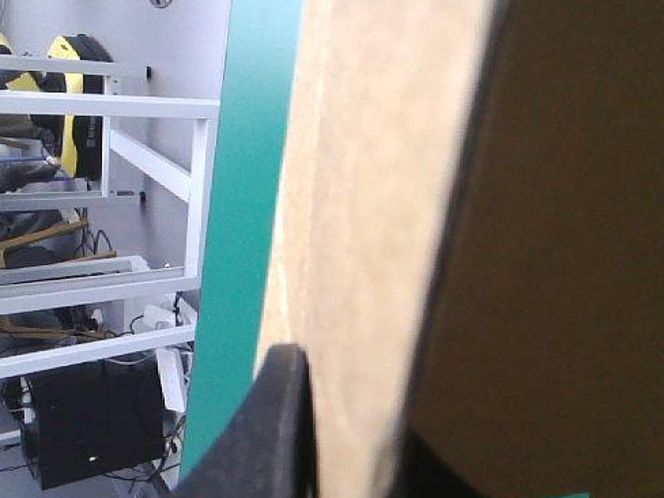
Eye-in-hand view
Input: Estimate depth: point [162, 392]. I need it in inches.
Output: 124.4 inches
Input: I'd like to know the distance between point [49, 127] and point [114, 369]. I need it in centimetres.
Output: 237.2 centimetres
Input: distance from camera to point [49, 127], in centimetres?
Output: 464.0 centimetres
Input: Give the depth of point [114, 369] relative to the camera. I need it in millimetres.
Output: 3009 millimetres
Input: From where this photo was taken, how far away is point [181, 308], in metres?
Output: 3.398 metres
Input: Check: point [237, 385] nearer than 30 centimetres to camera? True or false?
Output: False
